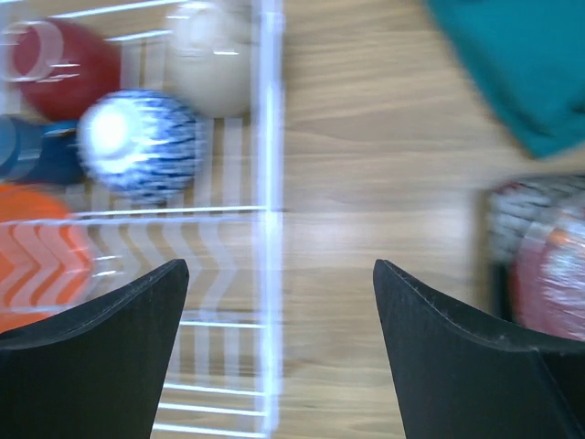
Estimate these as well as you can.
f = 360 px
Q: Which direction, right or left, takes the gripper farther from the teal cloth located at (x=521, y=48)?
A: left
Q: To end up at the teal cloth located at (x=521, y=48), should the orange plate located at (x=46, y=260) be nudged left or right?
A: right
Q: On the screen, to get to the teal cloth located at (x=521, y=48), which vertical direction does the orange plate located at (x=46, y=260) need to take?
A: up
